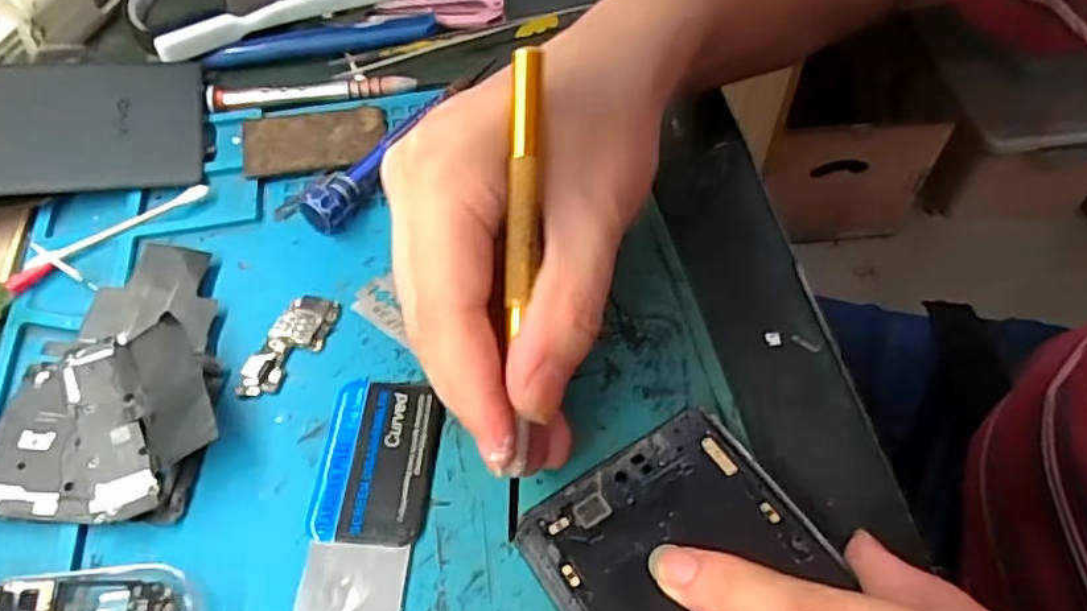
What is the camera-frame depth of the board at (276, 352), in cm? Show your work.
Opposite edges: (327, 299), (245, 399)
Real size across the line of sight ≈ 4.6 cm
Size in the image = sqrt((327 - 245)^2 + (399 - 299)^2) = 129 px
Focal length ≈ 740 px
Depth = focal length * real size / size in the image = 740 * 4.6 / 129 = 26.4 cm
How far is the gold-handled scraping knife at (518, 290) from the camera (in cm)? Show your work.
Opposite edges: (515, 52), (515, 528)
Real size across the line of sight ≈ 13.2 cm
Size in the image = 528 - 52 = 476 px
Depth = focal length * real size / size in the image = 740 * 13.2 / 476 = 20.5 cm
